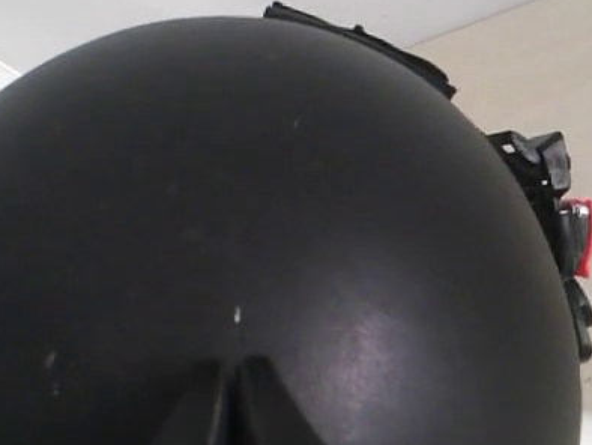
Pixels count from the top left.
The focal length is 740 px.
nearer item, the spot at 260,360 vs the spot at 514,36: the spot at 260,360
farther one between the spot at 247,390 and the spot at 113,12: the spot at 113,12
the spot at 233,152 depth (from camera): 120 mm
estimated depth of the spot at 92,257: 108 mm
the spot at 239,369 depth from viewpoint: 109 mm
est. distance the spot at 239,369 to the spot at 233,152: 35 mm
